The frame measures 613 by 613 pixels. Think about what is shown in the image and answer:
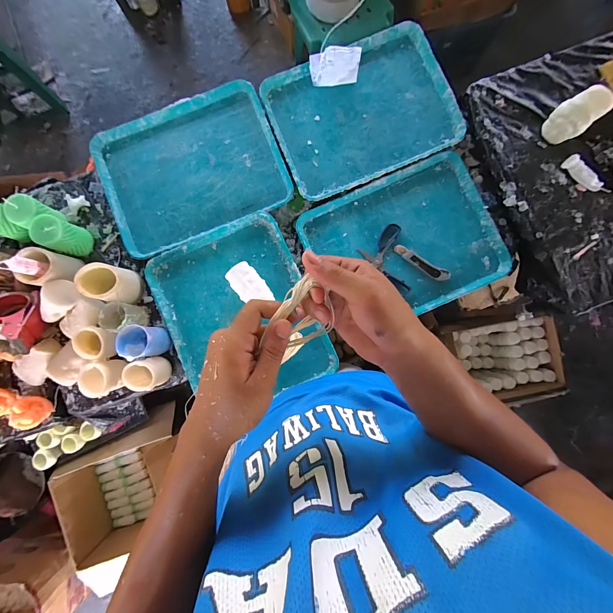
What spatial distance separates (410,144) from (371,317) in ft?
2.193

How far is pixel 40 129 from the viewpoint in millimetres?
1480

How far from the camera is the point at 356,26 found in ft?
3.636

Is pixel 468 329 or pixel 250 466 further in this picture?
pixel 468 329

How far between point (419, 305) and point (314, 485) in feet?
1.775

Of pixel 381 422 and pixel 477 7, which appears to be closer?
pixel 381 422

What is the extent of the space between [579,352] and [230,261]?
163.6 cm

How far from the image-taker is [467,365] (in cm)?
125.6

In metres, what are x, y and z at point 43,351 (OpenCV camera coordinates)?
(-0.592, 0.101, 0.645)

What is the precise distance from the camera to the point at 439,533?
211mm

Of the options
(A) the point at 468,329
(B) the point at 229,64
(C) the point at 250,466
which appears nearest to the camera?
(C) the point at 250,466

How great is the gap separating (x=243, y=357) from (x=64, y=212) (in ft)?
2.578

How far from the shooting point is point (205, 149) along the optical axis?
72.4 centimetres

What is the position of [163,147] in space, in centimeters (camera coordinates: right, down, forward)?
(-36.6, -40.7, 73.3)

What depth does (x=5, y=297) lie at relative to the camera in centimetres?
64.8

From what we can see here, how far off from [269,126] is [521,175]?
0.615 metres

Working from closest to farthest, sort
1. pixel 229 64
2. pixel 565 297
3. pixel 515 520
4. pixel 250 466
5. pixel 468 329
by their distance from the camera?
pixel 515 520
pixel 250 466
pixel 565 297
pixel 468 329
pixel 229 64

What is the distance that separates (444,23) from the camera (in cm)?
119.2

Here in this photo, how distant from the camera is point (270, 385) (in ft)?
0.827

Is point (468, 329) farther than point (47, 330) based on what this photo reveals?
Yes

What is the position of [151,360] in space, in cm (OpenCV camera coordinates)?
(-35.5, 12.4, 65.2)

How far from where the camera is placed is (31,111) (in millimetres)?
1461

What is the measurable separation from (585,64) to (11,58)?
6.859 ft
